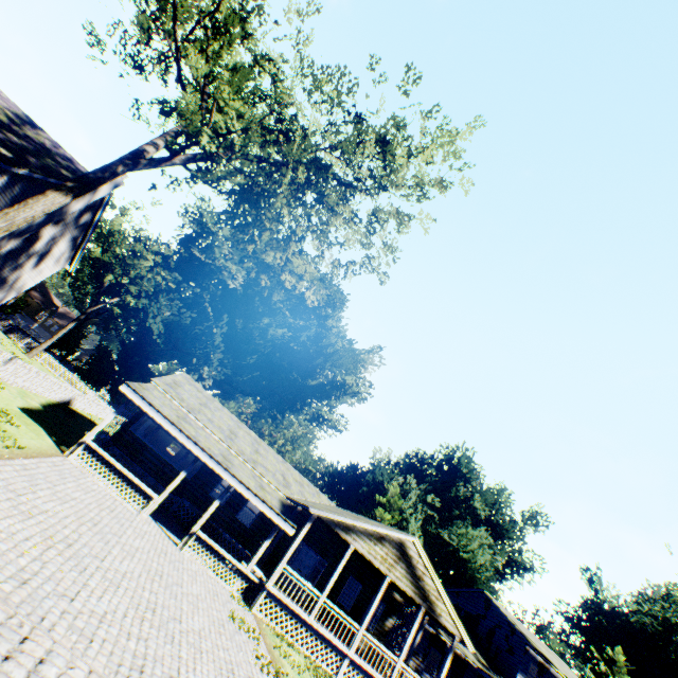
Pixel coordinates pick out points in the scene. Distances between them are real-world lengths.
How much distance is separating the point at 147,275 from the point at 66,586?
39442 mm

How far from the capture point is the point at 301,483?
24359mm

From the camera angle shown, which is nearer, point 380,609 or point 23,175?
point 23,175

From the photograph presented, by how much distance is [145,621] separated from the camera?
24.2 ft

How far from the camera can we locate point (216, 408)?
2373 cm

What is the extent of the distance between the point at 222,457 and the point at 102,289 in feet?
107

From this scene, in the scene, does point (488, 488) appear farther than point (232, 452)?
Yes

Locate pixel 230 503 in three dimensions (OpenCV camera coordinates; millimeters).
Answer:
(-6266, 9506, 19562)

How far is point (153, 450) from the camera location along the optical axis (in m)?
17.9

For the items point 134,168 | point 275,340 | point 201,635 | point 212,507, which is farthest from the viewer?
point 275,340

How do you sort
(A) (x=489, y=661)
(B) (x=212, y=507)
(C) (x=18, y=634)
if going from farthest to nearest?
(A) (x=489, y=661)
(B) (x=212, y=507)
(C) (x=18, y=634)

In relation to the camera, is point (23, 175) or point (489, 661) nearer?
point (23, 175)

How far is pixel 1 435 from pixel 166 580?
6799 mm

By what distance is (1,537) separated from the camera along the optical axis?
6.20m

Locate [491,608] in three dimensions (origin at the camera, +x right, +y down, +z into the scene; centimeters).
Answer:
(1394, 2472, 3108)

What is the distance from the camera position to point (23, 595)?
5.35 m

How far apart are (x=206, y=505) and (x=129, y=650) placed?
1399cm

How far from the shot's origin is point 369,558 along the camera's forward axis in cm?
1684

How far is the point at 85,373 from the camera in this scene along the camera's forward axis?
5294cm

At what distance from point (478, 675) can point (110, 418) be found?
101 feet

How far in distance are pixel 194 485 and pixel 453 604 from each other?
101ft

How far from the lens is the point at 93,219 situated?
22.8 meters

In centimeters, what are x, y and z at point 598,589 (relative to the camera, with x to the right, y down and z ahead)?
(5057, 4892, 6619)
